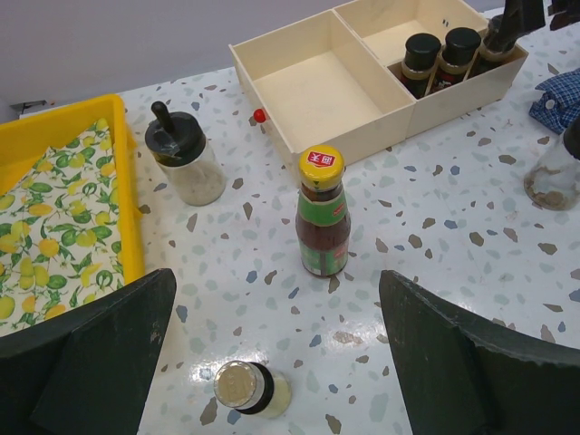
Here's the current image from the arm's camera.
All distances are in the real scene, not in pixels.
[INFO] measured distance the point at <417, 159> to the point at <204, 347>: 0.354 m.
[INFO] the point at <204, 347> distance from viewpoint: 0.383 m.
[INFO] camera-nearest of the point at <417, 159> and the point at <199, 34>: The point at <417, 159>.
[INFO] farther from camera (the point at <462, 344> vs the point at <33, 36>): The point at <33, 36>.
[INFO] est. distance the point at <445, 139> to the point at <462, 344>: 0.464 m.
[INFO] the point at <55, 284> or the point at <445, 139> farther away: The point at <445, 139>.
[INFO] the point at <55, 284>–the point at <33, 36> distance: 0.387 m.
